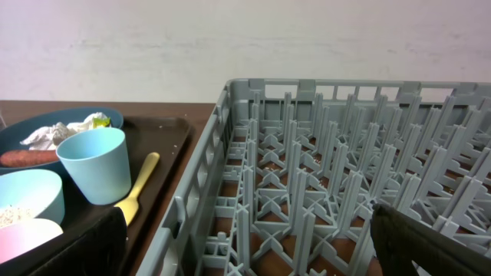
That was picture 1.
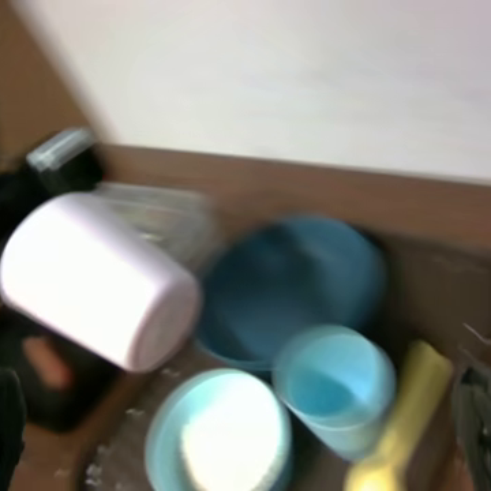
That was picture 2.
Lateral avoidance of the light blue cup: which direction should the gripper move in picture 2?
left
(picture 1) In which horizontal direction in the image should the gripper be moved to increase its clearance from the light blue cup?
right
